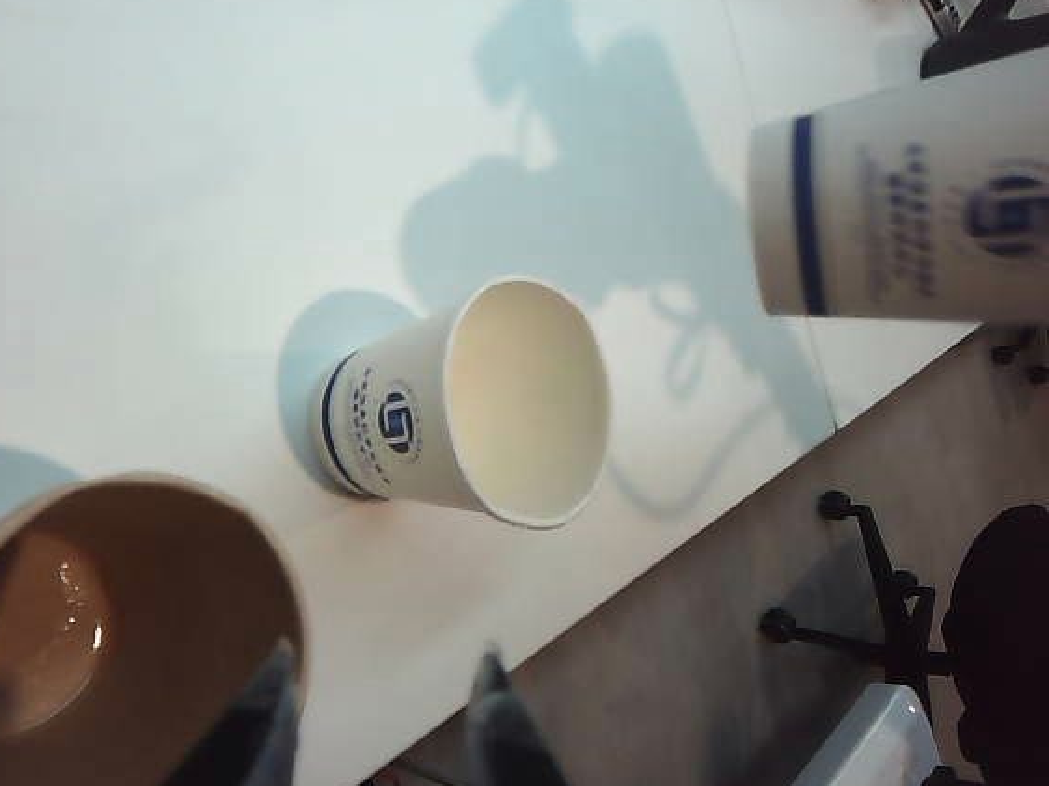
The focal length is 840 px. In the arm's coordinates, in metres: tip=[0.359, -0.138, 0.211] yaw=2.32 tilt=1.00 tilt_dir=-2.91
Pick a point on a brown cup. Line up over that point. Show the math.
Brown cup: pixel (81, 632)
Going straight down, the gripper lands at: (20, 640)
Error right in the picture ≈ 0.015 m
Error up in the picture ≈ 0.002 m
Picture right, in the arm's axes = (cos(yaw), sin(yaw)) = (cos(2.32), sin(2.32)) = (-0.681, 0.732)
Picture up, in the arm's axes = (-sin(yaw), cos(yaw)) = (-0.732, -0.681)
Move = error right × picture right + error up × picture up = 0.015 × (-0.681, 0.732) + 0.002 × (-0.732, -0.681) = (-0.012, 0.010) m
Target = tip + move = (0.359, -0.138) + (-0.012, 0.010) = (0.347, -0.128) m
Distance to move = √((-0.012)² + 0.010²) = 0.016 m
Lined up already (within 0.02 m)? 0.016 < 0.02, so yes
